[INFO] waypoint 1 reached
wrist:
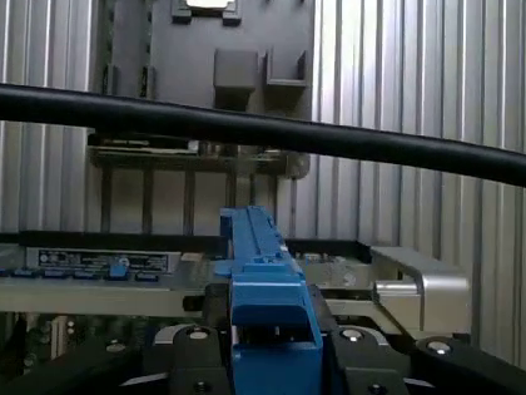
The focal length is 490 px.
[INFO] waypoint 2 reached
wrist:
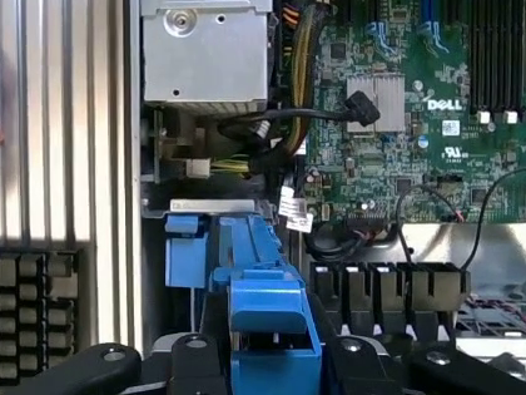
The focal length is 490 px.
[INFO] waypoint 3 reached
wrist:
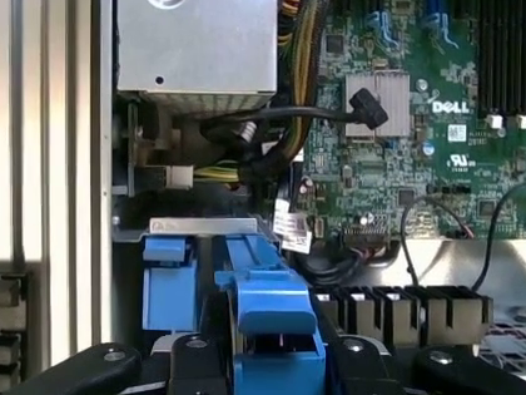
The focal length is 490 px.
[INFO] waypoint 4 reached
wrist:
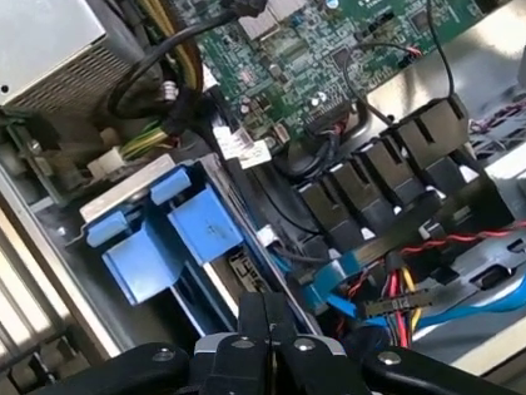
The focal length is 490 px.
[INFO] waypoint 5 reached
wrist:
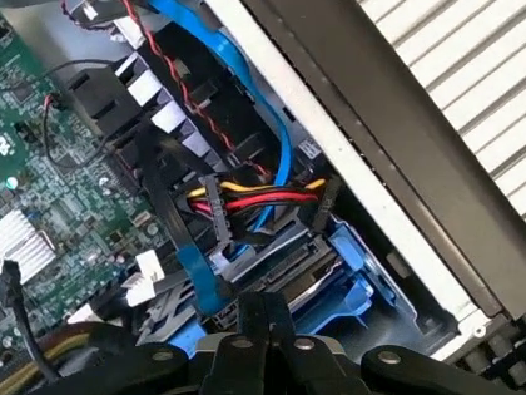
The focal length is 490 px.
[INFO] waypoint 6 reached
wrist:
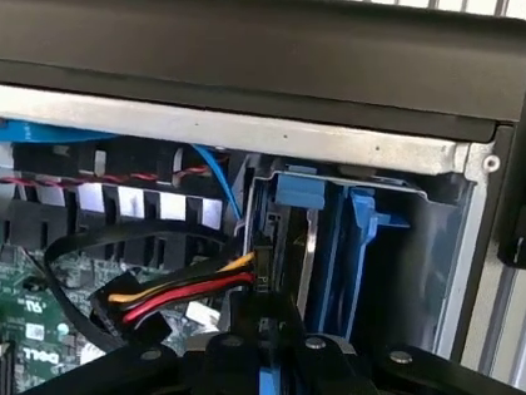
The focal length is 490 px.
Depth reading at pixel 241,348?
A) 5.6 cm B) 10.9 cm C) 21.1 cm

B) 10.9 cm

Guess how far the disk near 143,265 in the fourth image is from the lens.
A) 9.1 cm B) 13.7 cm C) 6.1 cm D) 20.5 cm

D) 20.5 cm

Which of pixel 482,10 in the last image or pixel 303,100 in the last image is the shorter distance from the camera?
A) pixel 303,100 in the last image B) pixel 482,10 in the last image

A) pixel 303,100 in the last image

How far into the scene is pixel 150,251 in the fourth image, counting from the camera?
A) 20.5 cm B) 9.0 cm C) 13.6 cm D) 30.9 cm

A) 20.5 cm

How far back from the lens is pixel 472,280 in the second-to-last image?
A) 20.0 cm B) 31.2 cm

A) 20.0 cm

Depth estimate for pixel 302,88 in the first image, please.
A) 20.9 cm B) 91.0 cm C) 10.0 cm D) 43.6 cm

D) 43.6 cm

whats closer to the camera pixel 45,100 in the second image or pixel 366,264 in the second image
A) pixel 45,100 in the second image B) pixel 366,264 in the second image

B) pixel 366,264 in the second image

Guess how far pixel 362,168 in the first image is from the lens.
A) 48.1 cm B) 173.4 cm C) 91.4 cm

A) 48.1 cm

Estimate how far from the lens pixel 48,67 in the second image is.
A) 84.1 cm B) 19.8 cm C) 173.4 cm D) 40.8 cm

D) 40.8 cm

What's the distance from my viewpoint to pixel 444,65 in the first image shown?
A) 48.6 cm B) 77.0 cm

A) 48.6 cm

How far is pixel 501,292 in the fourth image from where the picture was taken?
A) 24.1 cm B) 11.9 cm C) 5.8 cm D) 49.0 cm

A) 24.1 cm

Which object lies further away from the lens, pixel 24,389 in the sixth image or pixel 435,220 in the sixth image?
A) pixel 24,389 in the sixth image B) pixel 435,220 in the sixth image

A) pixel 24,389 in the sixth image

